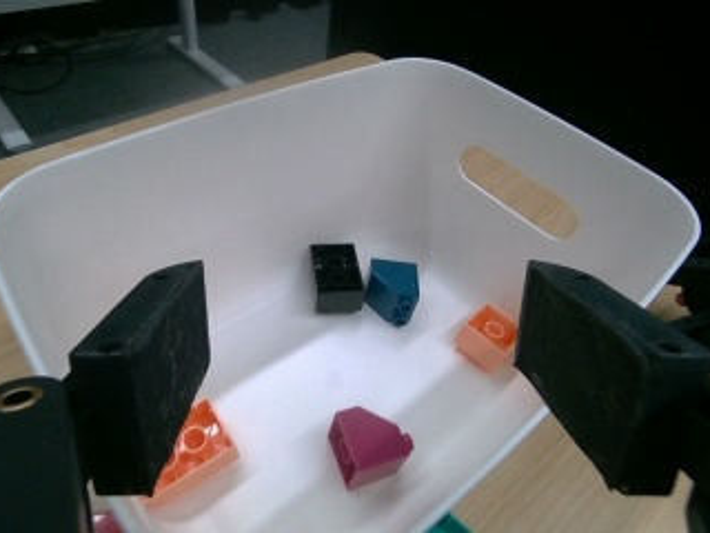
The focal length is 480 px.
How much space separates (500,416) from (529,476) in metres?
0.037

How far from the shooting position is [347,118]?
0.286 metres

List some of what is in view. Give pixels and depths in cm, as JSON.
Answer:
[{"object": "dark blue brick", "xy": [396, 292], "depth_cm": 31.1}, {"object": "black brick", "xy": [336, 276], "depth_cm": 32.3}, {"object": "magenta brick", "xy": [369, 445], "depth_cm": 23.9}, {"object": "pale orange brick", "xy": [489, 334], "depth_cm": 31.3}]

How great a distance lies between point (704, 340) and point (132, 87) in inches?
71.58

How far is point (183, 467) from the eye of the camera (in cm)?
22.6

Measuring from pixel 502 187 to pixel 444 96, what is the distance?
19.9cm

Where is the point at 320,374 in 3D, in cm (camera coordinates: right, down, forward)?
(-2.2, 6.7, 29.9)

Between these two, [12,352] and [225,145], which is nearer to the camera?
[225,145]

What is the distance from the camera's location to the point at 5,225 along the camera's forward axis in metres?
0.161

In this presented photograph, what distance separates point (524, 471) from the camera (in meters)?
0.286

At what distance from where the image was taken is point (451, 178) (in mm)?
323

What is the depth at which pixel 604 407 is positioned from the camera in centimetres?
7.9

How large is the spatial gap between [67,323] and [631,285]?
0.875 ft

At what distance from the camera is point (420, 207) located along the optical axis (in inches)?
13.80

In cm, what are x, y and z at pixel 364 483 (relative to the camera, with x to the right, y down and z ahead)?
(0.5, 11.3, 25.2)

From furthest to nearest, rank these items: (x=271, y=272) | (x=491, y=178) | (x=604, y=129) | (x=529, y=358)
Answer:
(x=604, y=129), (x=491, y=178), (x=271, y=272), (x=529, y=358)

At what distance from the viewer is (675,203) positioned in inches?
9.06

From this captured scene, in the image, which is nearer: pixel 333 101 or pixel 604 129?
pixel 333 101
